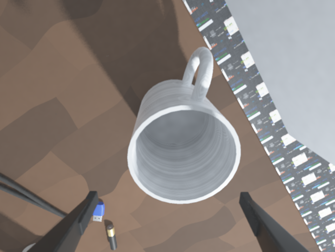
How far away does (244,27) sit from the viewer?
745 millimetres

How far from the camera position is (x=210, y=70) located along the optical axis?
134mm

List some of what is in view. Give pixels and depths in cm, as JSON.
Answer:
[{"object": "mug", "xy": [183, 139], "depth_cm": 24.4}, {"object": "plug", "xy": [98, 212], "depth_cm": 27.8}, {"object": "battery", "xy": [112, 237], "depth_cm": 29.5}]

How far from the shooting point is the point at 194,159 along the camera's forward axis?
0.662 ft

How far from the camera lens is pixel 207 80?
0.13 meters

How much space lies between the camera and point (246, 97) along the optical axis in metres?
0.92

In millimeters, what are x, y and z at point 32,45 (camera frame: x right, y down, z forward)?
(-139, -82, 200)

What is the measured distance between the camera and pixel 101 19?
0.637ft

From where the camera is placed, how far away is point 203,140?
21.7 cm

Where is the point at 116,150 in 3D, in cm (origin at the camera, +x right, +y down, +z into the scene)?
(-6.6, 3.2, 25.1)

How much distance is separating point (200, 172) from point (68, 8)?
0.20 metres

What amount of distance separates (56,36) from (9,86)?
79 mm

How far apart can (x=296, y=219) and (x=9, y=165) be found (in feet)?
1.40

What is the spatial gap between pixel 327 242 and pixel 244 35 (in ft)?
4.92

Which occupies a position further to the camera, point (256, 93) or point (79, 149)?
point (256, 93)

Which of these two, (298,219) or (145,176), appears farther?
(298,219)

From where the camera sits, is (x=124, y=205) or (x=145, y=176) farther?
(x=124, y=205)

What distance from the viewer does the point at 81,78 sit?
215 mm
